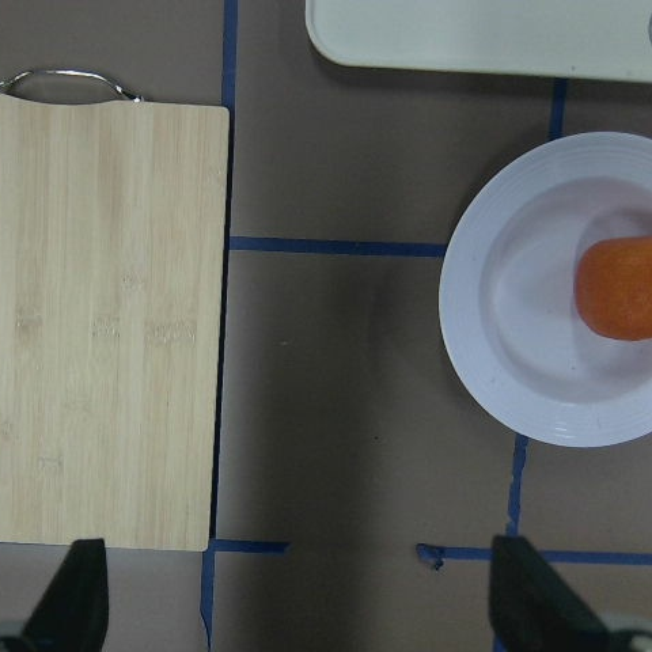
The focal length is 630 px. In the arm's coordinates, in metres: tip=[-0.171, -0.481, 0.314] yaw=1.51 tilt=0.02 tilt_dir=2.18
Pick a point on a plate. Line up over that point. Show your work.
Plate: at (564, 386)
Where the gripper would land: (257, 361)
Offset right in the picture ≈ 0.228 m
Offset up in the picture ≈ -0.021 m
Picture right, in the arm's axes = (cos(yaw), sin(yaw)) = (cos(1.51), sin(1.51)) = (0.061, 0.998)
Picture up, in the arm's axes = (-sin(yaw), cos(yaw)) = (-0.998, 0.061)
Move = offset right · picture right + offset up · picture up = 0.228 · (0.061, 0.998) + (-0.021) · (-0.998, 0.061) = (0.035, 0.226) m
Goal = tip + move = (-0.171, -0.481) + (0.035, 0.226) = (-0.136, -0.255) m
Length of the move = √(0.035² + 0.226²) = 0.229 m
Already lined up (within 0.02 m)? 0.229 ≥ 0.02, so no
